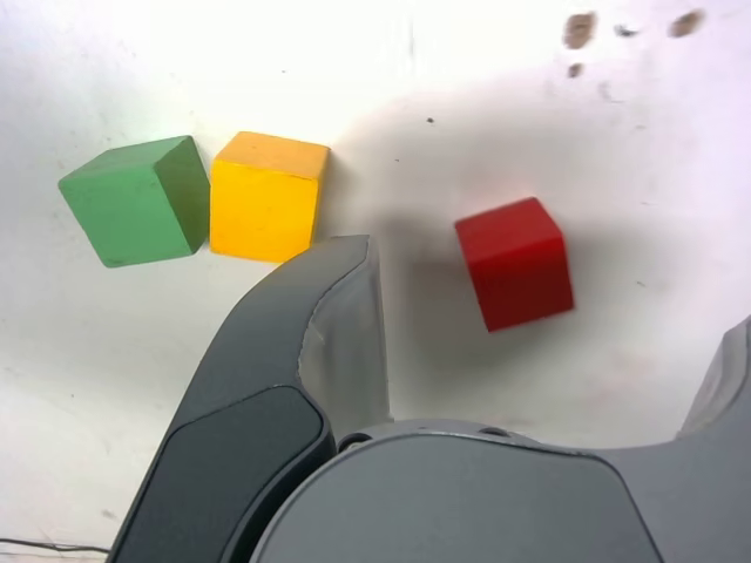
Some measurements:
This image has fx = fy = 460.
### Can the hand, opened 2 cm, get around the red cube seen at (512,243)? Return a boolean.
false

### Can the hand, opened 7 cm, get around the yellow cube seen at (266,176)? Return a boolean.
true

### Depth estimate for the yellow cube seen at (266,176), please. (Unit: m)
0.168

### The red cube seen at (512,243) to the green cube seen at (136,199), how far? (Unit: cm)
14.9

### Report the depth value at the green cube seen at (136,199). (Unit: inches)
6.8

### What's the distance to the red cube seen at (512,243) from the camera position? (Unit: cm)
19.0

